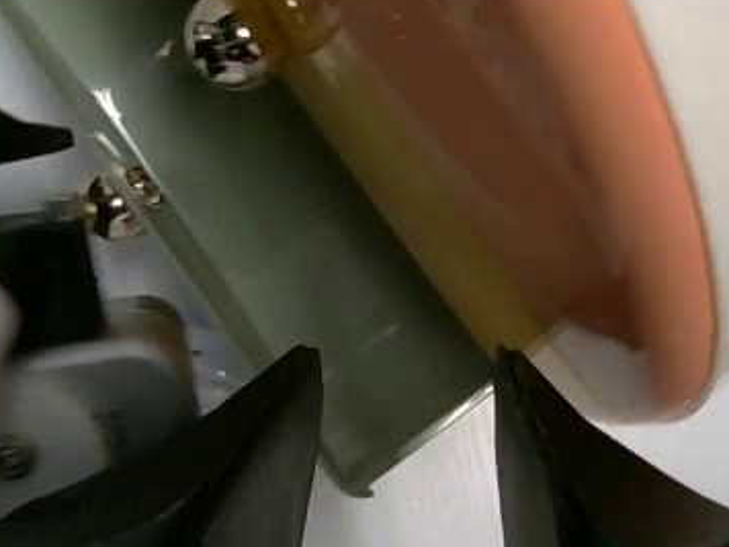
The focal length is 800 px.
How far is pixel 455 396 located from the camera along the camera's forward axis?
22.2 centimetres

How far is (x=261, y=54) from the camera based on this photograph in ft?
0.576

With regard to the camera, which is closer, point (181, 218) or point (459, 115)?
point (459, 115)

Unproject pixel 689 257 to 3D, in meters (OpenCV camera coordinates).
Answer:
(0.036, -0.002, 0.087)

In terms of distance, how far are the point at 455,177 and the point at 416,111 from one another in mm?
13

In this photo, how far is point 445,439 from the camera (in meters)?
0.313

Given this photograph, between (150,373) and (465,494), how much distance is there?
230 mm

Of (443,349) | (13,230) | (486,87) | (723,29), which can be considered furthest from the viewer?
(443,349)

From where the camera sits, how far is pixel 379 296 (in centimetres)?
23.1

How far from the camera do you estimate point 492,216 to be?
12.8 cm

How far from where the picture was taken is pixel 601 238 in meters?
0.094

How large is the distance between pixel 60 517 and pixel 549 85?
63 mm

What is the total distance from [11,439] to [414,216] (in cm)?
10.2

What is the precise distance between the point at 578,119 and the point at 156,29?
0.199 m

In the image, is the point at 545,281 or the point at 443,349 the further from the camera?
the point at 443,349

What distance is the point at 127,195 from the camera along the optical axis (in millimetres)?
245

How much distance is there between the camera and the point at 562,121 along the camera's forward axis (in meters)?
0.083

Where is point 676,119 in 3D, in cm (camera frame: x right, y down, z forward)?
(3.1, -1.5, 7.6)

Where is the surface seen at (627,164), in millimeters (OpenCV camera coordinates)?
(27, -11, 80)

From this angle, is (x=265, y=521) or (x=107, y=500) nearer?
(x=107, y=500)

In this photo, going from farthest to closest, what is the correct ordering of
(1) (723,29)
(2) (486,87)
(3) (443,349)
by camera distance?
(3) (443,349) > (2) (486,87) > (1) (723,29)

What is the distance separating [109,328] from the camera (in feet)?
0.346

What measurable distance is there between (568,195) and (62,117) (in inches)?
10.18
